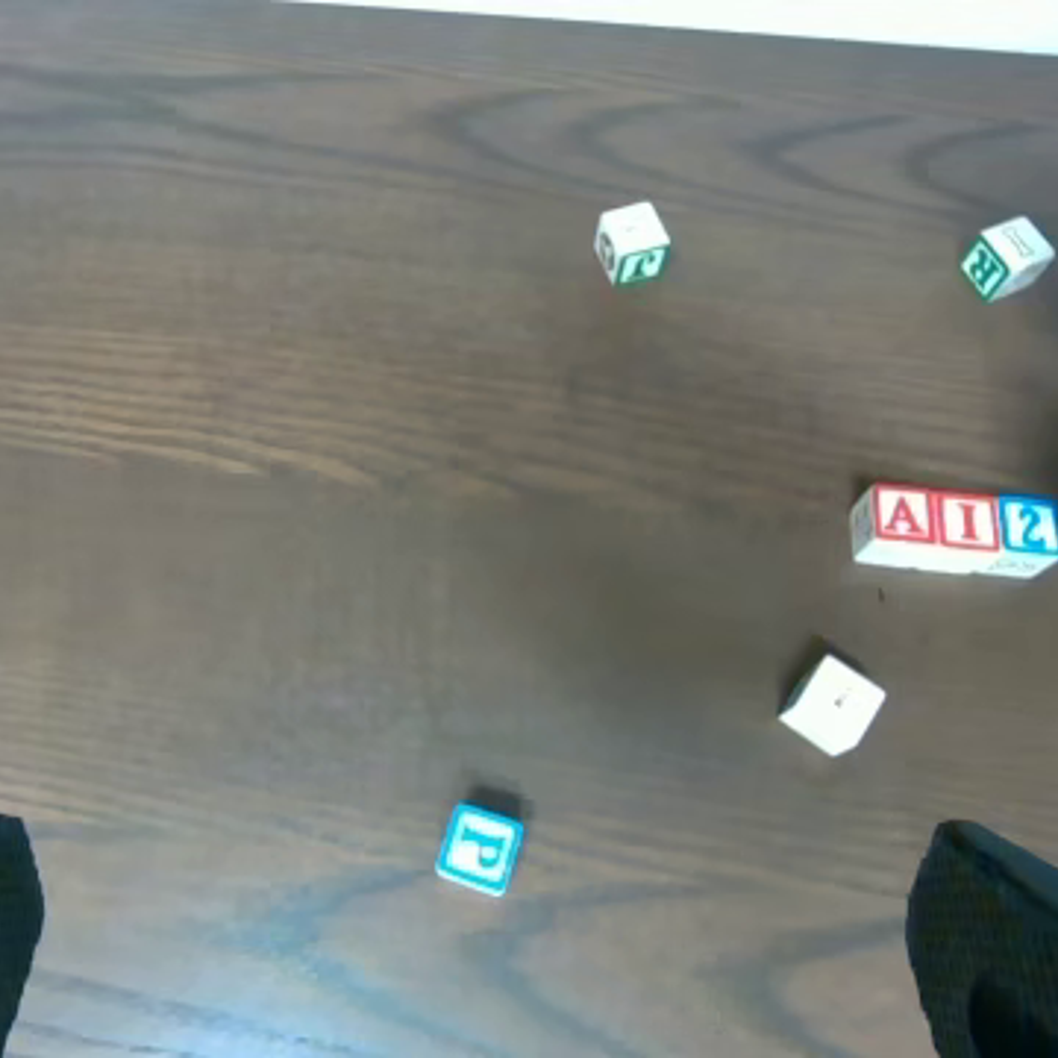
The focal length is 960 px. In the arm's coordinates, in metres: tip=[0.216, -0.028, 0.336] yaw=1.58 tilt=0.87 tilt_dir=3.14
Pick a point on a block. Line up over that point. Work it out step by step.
Block: at (833, 703)
Where the gripper would land: (448, 926)
Error right in the picture ≈ 0.169 m
Error up in the picture ≈ 0.091 m
Picture right, in the arm's axes = (cos(yaw), sin(yaw)) = (cos(1.58), sin(1.58)) = (-0.009, 1.000)
Picture up, in the arm's axes = (-sin(yaw), cos(yaw)) = (-1.000, -0.009)
Move = error right × picture right + error up × picture up = 0.169 × (-0.009, 1.000) + 0.091 × (-1.000, -0.009) = (-0.093, 0.168) m
New position = tip + move = (0.216, -0.028) + (-0.093, 0.168) = (0.123, 0.140) m
Distance to move = √((-0.093)² + 0.168²) = 0.192 m
Lined up already (within 0.02 m)? 0.192 ≥ 0.02, so no
